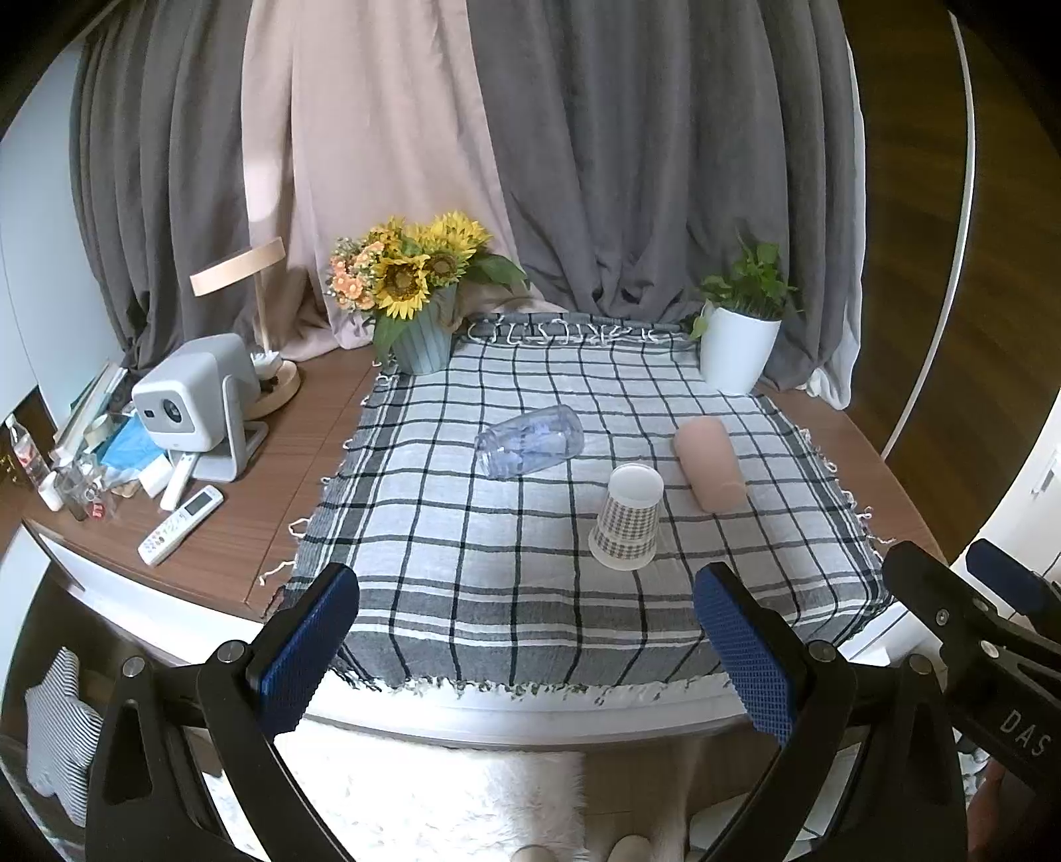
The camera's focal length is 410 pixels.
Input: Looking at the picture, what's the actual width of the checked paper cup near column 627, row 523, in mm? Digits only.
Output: 56
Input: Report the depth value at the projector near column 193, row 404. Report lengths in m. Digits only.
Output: 0.377
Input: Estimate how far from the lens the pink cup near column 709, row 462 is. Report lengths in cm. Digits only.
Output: 43.2
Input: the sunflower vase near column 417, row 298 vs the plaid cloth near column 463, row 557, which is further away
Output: sunflower vase
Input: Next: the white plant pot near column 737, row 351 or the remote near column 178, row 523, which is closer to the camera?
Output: remote
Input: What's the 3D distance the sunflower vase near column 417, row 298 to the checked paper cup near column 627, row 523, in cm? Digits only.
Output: 39.3
